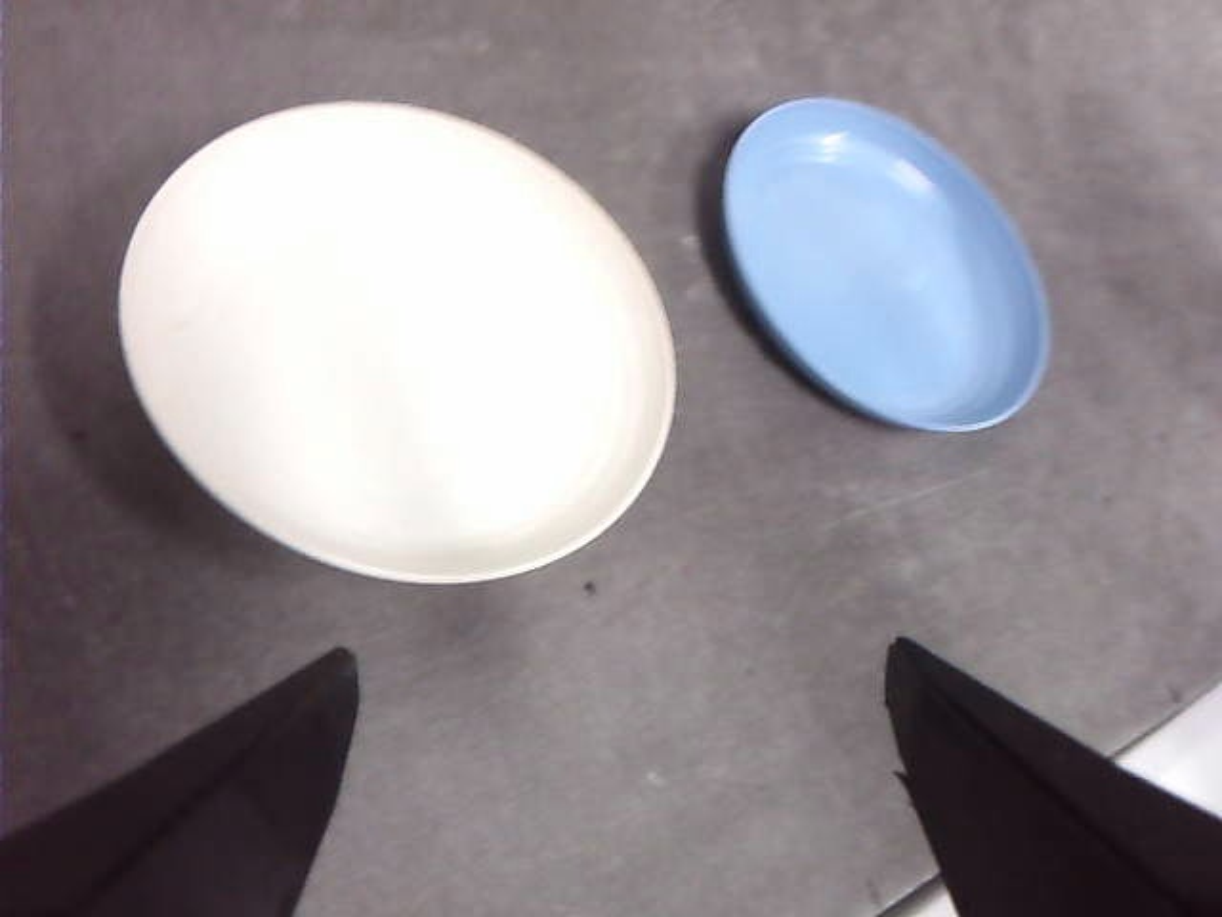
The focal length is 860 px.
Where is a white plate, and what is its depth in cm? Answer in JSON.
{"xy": [398, 342], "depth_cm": 34.2}
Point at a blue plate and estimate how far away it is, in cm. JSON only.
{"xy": [886, 264], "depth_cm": 47.7}
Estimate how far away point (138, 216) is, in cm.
32.1
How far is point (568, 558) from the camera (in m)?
0.34
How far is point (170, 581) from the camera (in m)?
0.28
